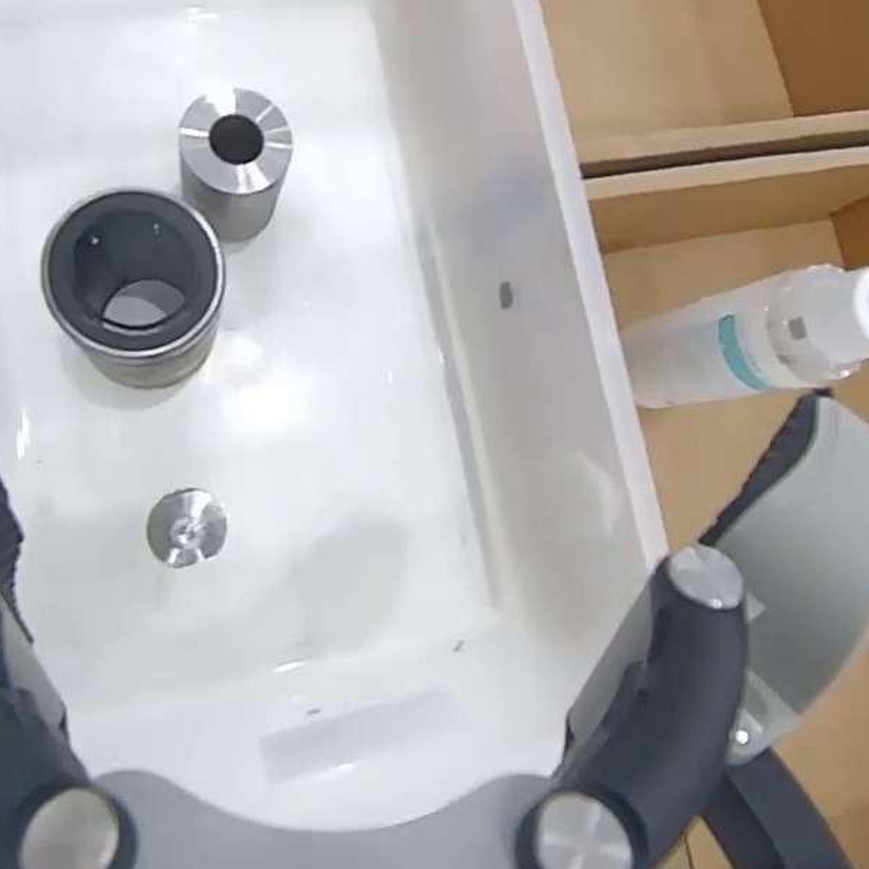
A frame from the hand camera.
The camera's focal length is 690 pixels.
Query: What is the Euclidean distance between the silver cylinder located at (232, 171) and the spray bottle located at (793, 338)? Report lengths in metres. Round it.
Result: ~0.19 metres
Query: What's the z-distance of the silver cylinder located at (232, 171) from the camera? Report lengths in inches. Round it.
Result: ~9 inches
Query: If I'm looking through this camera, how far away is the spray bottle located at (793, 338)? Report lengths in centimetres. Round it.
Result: ~21 centimetres
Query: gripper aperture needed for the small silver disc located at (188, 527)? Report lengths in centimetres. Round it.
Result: ~3 centimetres
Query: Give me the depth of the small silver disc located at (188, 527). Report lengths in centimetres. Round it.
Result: ~26 centimetres
